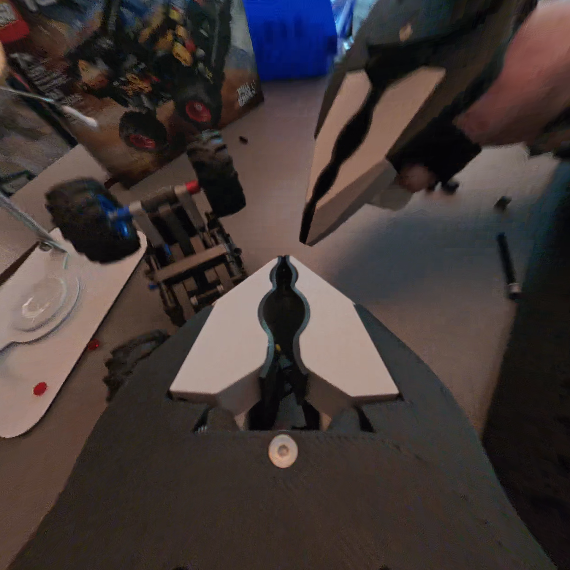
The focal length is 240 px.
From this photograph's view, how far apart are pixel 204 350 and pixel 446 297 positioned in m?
0.201

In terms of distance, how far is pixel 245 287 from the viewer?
0.347ft

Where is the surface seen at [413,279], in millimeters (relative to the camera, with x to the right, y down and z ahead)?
(113, -5, 210)

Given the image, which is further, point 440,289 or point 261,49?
point 261,49

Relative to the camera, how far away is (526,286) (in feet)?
0.609

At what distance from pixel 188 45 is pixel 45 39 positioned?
139 millimetres

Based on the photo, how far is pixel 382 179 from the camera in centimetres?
12.6

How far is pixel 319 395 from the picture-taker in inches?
2.71

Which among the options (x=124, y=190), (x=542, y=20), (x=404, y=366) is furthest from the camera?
(x=124, y=190)

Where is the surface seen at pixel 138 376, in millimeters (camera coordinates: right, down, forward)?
(-42, 26, 68)

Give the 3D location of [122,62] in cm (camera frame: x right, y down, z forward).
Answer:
(-18.0, -24.6, 26.5)

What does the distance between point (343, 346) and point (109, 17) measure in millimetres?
384

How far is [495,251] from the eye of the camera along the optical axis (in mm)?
209

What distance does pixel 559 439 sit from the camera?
132 mm

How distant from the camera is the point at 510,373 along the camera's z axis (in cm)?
15.9

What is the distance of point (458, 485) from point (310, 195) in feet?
0.464

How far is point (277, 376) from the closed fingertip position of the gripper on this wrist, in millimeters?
87

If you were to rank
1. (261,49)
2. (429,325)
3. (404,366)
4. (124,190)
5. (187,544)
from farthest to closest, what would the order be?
(261,49)
(124,190)
(429,325)
(404,366)
(187,544)

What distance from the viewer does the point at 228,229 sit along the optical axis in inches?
10.92

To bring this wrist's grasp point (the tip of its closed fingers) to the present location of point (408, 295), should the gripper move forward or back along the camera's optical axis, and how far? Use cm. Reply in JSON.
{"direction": "forward", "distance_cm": 5.3}

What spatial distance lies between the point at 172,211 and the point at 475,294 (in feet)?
0.784

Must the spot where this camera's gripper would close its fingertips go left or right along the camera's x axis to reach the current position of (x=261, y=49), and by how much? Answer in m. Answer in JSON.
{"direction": "left", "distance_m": 0.038}

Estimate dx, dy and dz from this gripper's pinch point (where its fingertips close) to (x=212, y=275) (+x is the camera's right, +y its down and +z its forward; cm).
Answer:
(-5.3, 0.8, 2.1)

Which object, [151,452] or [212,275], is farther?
[212,275]

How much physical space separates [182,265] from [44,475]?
0.206 m

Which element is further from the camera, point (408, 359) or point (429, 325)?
point (429, 325)

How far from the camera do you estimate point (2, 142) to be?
2.375m
